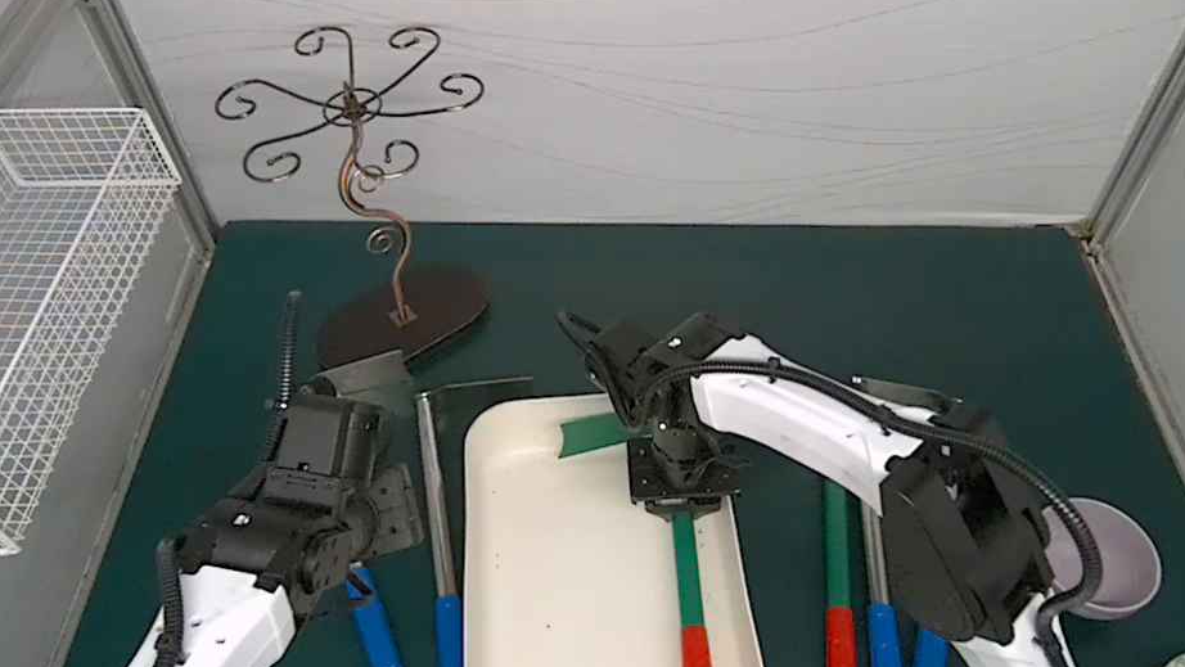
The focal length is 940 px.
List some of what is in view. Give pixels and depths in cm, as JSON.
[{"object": "brown metal hook stand", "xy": [408, 315], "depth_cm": 112.1}]
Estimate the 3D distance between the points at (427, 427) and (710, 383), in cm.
44.1
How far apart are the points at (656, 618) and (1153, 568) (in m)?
0.468
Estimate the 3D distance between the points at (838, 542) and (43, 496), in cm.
68.8
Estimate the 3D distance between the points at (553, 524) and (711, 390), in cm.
35.4
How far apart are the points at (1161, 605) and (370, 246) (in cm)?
85.4
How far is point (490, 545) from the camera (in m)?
0.950
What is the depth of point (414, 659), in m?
0.871
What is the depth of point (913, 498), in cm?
55.7
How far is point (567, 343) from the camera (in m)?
0.823
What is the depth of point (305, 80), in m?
0.927
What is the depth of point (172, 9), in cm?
100.7
